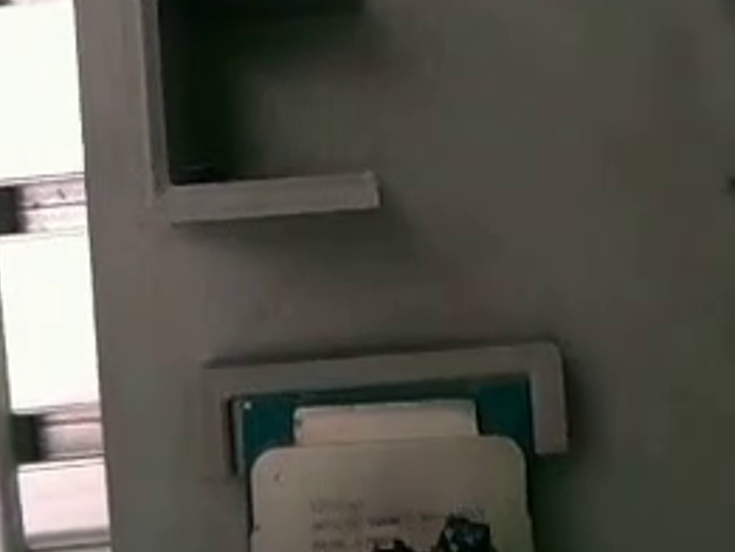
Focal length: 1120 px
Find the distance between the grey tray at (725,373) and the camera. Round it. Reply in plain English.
Somewhere near 8 inches.
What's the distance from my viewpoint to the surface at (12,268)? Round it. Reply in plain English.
8 inches or so.
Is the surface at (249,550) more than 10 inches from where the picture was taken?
No.
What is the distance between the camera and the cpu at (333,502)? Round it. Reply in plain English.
About 7 inches.
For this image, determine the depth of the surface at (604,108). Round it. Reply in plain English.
7 inches.
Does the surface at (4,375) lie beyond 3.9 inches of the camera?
Yes.
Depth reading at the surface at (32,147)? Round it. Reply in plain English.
Maybe 8 inches.
